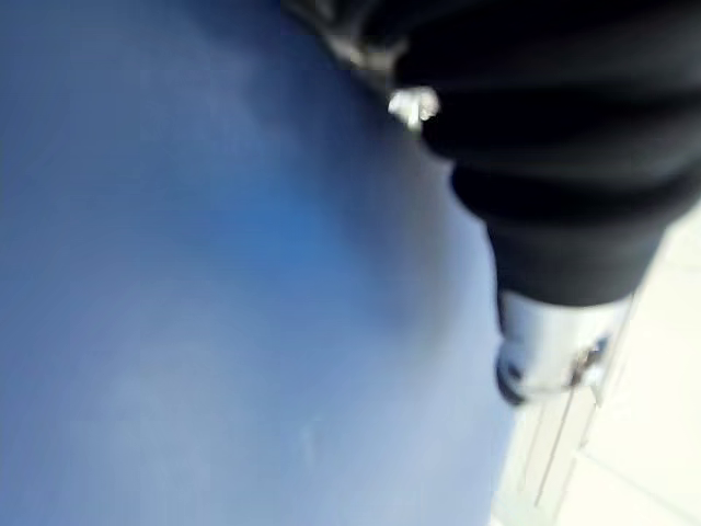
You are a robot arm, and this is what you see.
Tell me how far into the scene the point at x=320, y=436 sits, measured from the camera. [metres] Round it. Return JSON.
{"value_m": 0.17}

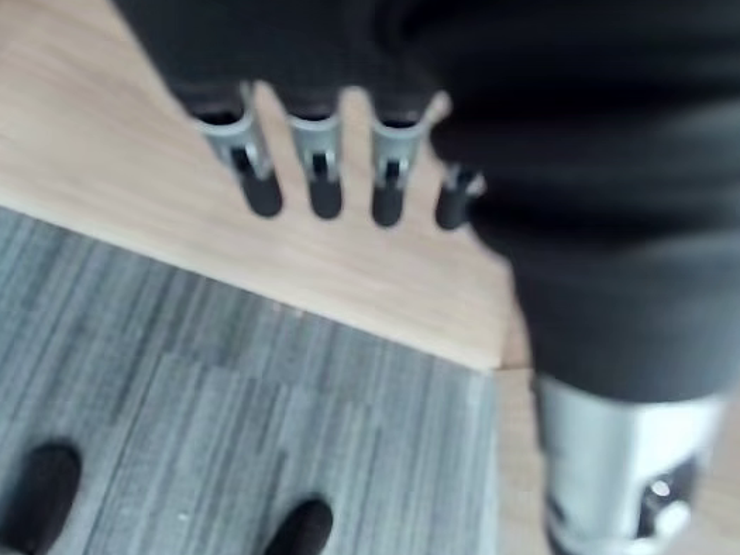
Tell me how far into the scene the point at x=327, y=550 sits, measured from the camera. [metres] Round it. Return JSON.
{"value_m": 0.60}

